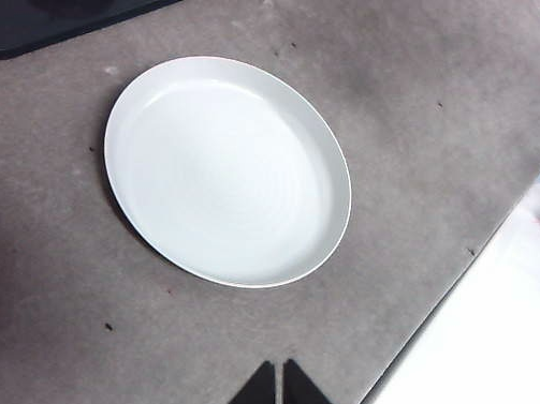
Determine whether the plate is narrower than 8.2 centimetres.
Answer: No
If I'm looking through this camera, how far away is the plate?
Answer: 36.4 centimetres
